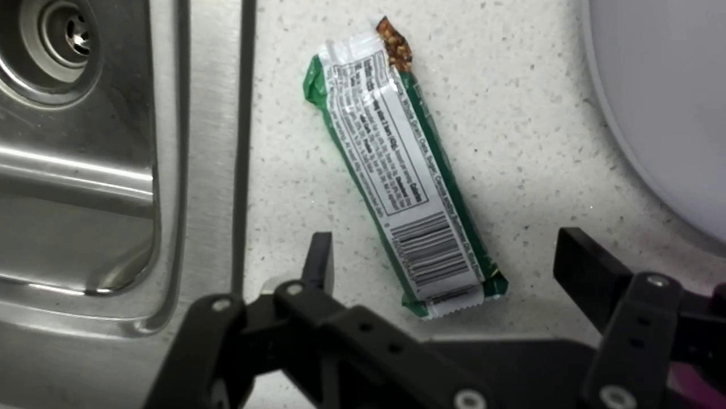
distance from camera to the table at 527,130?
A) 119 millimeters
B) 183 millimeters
B
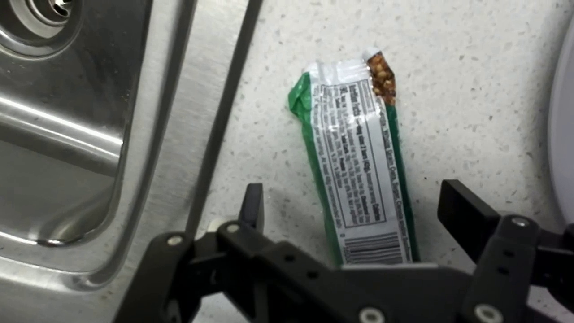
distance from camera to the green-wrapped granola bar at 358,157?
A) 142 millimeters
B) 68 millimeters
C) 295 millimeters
A
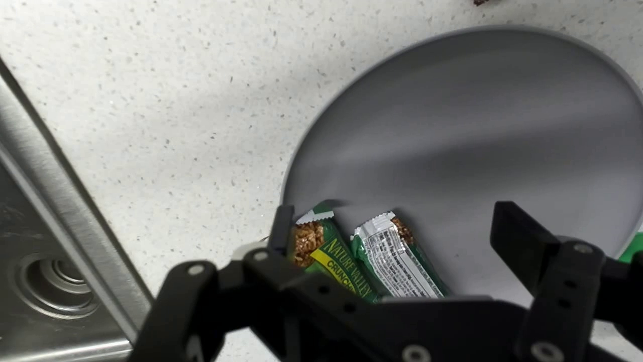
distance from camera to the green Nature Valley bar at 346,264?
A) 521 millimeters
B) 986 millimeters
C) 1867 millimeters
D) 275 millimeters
D
